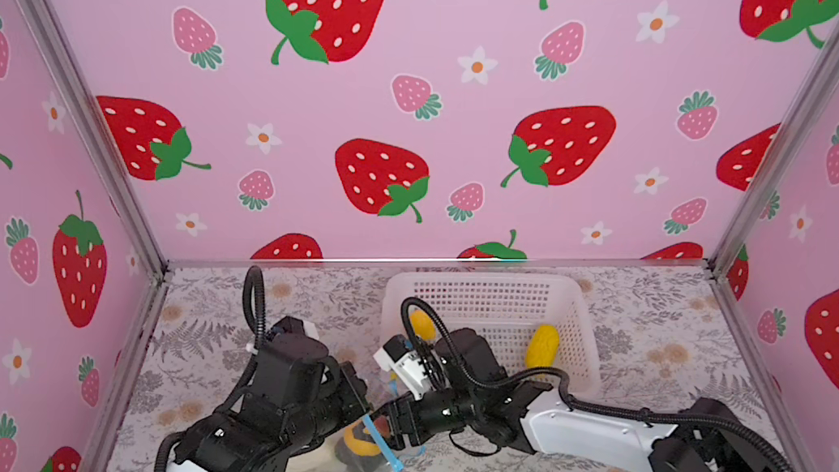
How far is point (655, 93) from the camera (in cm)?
100.1
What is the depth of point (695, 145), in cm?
106.7
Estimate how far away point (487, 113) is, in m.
1.022
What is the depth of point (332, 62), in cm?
95.3
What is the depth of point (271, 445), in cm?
54.8
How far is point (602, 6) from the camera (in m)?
0.887
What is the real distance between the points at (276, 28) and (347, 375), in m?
0.578
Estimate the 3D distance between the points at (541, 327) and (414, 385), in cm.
39.4
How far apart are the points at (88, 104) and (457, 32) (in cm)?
61.2
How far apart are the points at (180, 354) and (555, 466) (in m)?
0.700
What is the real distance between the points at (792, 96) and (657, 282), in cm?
39.3
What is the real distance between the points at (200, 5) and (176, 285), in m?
0.539
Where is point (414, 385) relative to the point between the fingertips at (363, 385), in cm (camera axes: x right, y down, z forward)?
6.8, 0.2, 2.0
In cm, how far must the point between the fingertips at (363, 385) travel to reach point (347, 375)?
11.2
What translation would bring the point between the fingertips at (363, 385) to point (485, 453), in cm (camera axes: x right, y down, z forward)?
16.2, 9.2, 0.8
